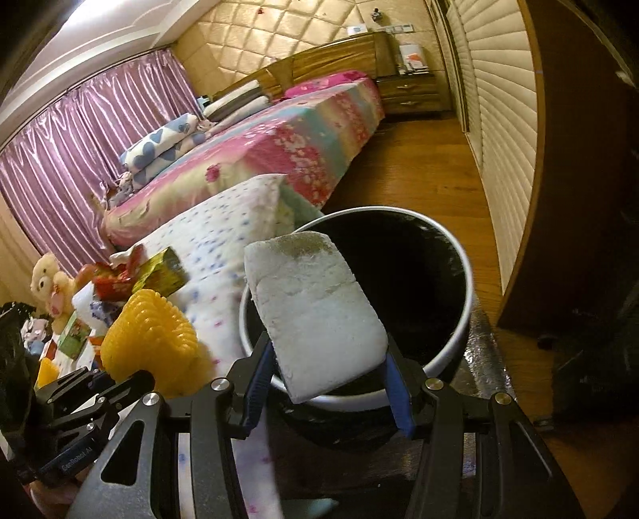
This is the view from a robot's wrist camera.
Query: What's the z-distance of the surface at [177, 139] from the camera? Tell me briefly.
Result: The surface at [177, 139] is at a depth of 141.7 cm.
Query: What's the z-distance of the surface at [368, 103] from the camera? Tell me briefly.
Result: The surface at [368, 103] is at a depth of 142.4 cm.
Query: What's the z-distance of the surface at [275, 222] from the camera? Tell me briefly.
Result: The surface at [275, 222] is at a depth of 33.7 cm.
